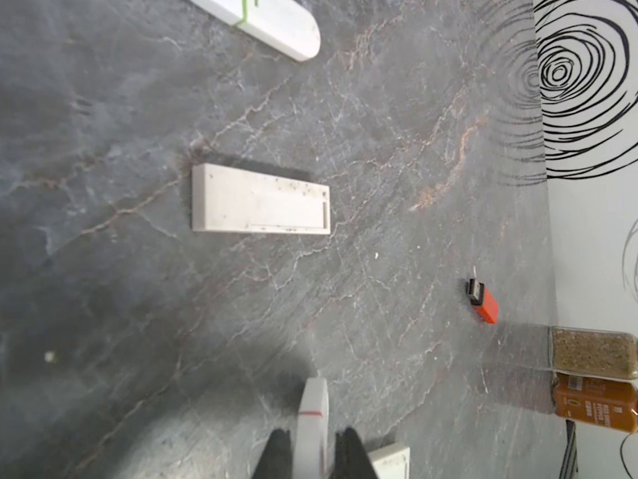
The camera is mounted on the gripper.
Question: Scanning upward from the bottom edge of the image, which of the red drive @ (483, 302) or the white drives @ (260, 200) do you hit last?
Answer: the white drives

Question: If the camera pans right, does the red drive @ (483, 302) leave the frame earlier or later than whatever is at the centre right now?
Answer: later

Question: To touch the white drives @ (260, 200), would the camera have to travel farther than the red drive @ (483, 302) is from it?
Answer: no

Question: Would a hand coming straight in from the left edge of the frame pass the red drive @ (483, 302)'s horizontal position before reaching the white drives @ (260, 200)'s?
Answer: no

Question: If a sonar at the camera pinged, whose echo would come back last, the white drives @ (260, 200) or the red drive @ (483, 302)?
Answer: the red drive

